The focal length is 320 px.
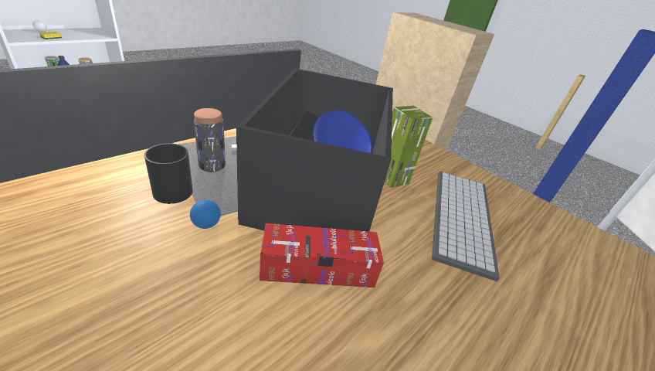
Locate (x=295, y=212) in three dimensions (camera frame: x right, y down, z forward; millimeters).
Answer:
(-61, 51, 614)

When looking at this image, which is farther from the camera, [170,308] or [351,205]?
[351,205]

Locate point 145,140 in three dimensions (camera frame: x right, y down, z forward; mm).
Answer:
(-663, -165, 1173)

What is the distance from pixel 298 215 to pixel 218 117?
0.983 ft

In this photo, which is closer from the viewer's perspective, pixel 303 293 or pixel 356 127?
pixel 303 293

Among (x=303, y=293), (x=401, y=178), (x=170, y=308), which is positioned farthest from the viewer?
(x=401, y=178)

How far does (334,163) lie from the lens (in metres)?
0.539

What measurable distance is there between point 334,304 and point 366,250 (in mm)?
106

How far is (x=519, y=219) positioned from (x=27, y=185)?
1.124 m

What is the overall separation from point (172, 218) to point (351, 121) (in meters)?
0.454

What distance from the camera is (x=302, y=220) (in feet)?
2.044

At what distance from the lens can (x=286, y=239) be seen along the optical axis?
21.72 inches

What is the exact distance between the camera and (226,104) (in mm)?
1330

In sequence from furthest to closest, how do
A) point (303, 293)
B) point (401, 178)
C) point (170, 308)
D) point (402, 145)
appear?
point (401, 178)
point (402, 145)
point (303, 293)
point (170, 308)

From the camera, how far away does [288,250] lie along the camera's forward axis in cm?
53.3

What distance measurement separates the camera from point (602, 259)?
0.742m

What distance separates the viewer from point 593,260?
0.735 meters

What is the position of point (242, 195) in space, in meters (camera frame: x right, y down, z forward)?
(-0.161, 0.020, 0.615)

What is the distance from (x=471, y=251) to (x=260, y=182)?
45.6 cm

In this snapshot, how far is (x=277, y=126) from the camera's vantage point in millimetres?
761

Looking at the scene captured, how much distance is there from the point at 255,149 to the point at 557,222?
0.791 m

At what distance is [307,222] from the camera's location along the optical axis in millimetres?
623
